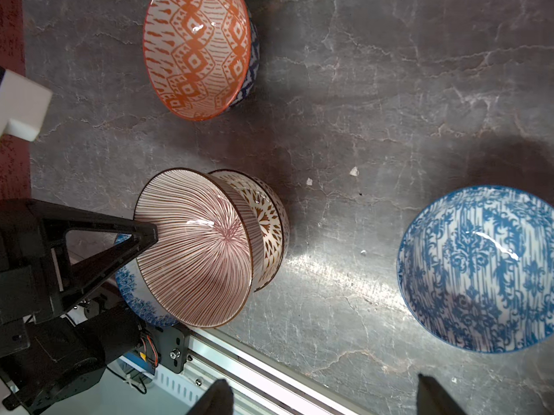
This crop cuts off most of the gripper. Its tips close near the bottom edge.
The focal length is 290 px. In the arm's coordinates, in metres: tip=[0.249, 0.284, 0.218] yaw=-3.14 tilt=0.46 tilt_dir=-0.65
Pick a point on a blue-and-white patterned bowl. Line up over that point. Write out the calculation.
Blue-and-white patterned bowl: pixel (492, 273)
Spot straight below the gripper: (400, 245)
Gap right in the image: about 0.078 m
Gap up in the image: about -0.014 m
Image right, in the arm's axes = (cos(yaw), sin(yaw)) = (cos(-3.14), sin(-3.14)) = (-1.000, -0.002)
Image up, in the arm's axes = (-sin(yaw), cos(yaw)) = (0.002, -1.000)
Move = gap right * image right + gap up * image up = 0.078 * (-1.000, -0.002) + (-0.014) * (0.002, -1.000) = (-0.078, 0.014) m
Goal = tip + move = (0.249, 0.284) + (-0.078, 0.014) = (0.171, 0.298) m
Length of the move = sqrt((-0.078)^2 + 0.014^2) = 0.079 m
Lined up before moving (within 0.02 m)? 0.079 >= 0.02, so no
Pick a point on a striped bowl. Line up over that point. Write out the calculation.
Striped bowl: pixel (201, 268)
Spot straight below the gripper: (400, 245)
Gap right in the image: about -0.162 m
Gap up in the image: about -0.016 m
Image right, in the arm's axes = (cos(yaw), sin(yaw)) = (cos(-3.14), sin(-3.14)) = (-1.000, -0.002)
Image up, in the arm's axes = (-sin(yaw), cos(yaw)) = (0.002, -1.000)
Move = gap right * image right + gap up * image up = -0.162 * (-1.000, -0.002) + (-0.016) * (0.002, -1.000) = (0.162, 0.016) m
Goal = tip + move = (0.249, 0.284) + (0.162, 0.016) = (0.411, 0.300) m
Length of the move = sqrt(0.162^2 + 0.016^2) = 0.163 m
Lined up before moving (within 0.02 m)? 0.163 >= 0.02, so no
